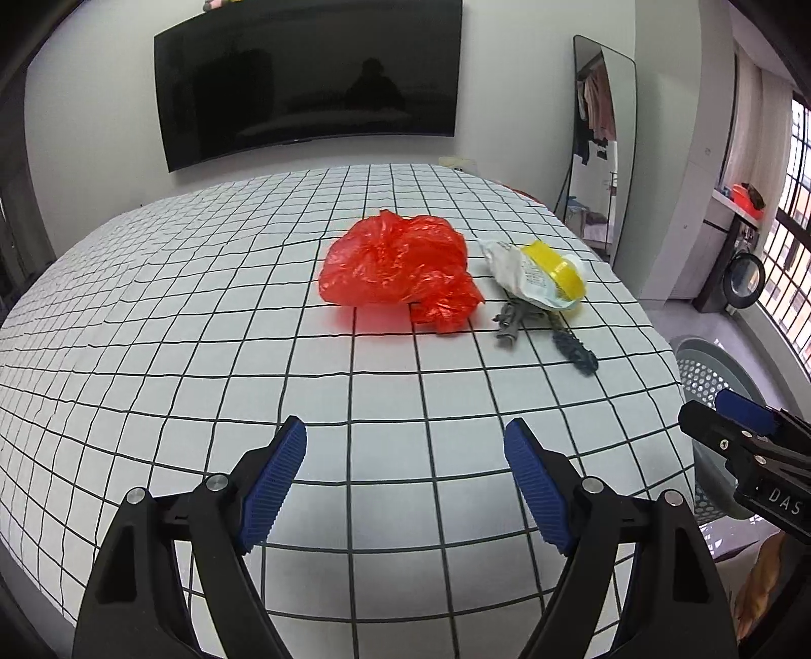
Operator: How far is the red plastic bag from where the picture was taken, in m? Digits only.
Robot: 0.205
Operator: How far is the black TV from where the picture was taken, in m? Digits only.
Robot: 0.965
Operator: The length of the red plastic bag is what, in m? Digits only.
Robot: 0.112
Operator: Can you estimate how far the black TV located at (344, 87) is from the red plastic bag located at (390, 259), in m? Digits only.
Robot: 1.275
